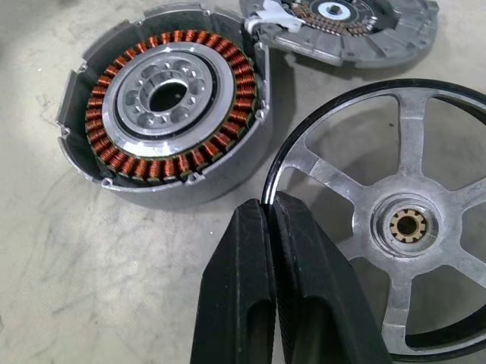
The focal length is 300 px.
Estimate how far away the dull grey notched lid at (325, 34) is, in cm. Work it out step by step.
True span ≈ 7.9 cm
Edges: (253, 34), (436, 34)
Apparent span = 436 - 253 = 183 px
Distance = focal length · true span / apparent span = 300 · 7.9 / 183 = 13.0 cm
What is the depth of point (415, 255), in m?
0.090
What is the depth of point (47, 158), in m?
0.144
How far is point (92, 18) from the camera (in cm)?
18.0
